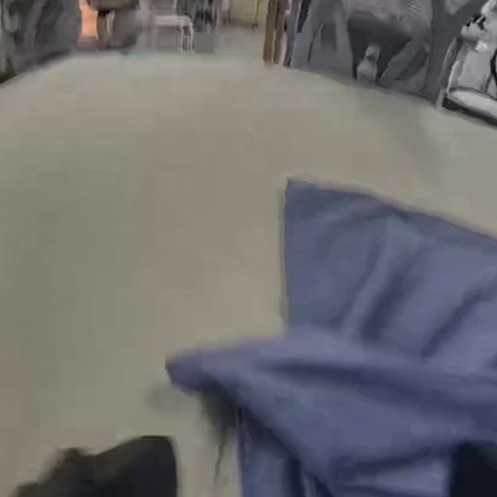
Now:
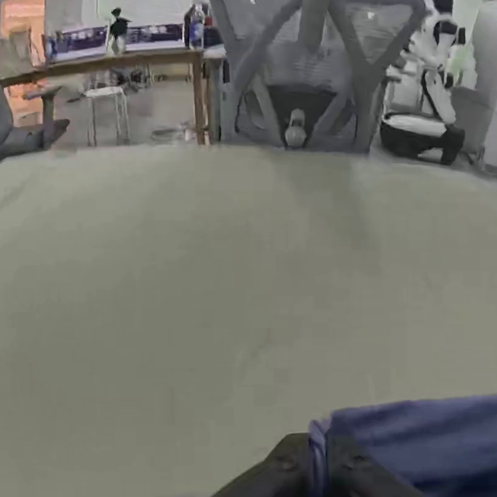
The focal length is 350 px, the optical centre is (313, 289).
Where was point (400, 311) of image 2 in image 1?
[465, 219]
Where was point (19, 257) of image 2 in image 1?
[78, 118]
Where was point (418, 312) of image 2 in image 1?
[482, 225]
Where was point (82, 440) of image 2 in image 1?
[114, 257]
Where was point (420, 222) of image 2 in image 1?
[484, 163]
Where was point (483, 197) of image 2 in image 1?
out of view
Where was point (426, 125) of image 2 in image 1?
[489, 105]
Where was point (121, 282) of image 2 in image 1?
[184, 143]
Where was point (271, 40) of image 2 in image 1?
out of view
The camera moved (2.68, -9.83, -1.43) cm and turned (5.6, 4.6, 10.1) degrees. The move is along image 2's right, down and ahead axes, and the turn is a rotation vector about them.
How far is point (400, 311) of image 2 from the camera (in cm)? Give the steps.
Match in image 1: (465, 219)
Lens distortion: too large to triangulate
Estimated depth ≈ 41.9 cm
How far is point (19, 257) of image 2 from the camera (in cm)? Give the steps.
Match in image 1: (78, 118)
Lens distortion: too large to triangulate
Estimated depth ≈ 40.6 cm
